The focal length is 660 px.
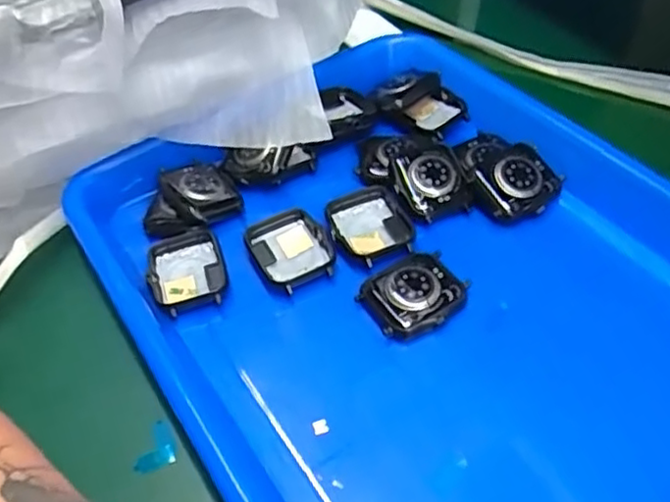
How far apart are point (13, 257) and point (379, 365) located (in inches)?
7.57

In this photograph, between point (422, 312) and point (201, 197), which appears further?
point (201, 197)

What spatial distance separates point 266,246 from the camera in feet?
1.125

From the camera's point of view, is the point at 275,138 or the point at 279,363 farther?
the point at 275,138

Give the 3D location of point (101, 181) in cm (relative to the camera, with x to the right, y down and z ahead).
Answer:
(-13.1, -3.9, 36.5)

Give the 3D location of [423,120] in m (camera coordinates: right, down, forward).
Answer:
(0.053, -0.079, 0.407)

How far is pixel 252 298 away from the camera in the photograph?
12.80 inches

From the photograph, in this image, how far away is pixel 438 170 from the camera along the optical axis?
354 millimetres

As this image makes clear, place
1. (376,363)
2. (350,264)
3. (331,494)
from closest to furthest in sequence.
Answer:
(331,494), (376,363), (350,264)

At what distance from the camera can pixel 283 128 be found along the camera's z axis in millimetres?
363

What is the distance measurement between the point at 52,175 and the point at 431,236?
0.674 ft

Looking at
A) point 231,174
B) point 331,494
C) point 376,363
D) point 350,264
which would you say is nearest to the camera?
point 331,494

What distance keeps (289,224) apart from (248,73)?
0.088 meters

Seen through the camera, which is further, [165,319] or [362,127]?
[362,127]

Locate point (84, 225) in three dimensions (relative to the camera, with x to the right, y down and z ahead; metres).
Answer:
(-0.135, -0.013, 0.350)

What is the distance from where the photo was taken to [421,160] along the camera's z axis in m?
0.355

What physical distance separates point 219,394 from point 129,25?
179 millimetres

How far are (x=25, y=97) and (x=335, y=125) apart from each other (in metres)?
0.163

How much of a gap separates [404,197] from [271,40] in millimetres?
118

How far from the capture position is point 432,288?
311mm

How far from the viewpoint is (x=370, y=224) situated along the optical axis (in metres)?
0.353

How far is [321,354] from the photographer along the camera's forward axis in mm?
304

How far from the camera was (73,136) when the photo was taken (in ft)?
1.120
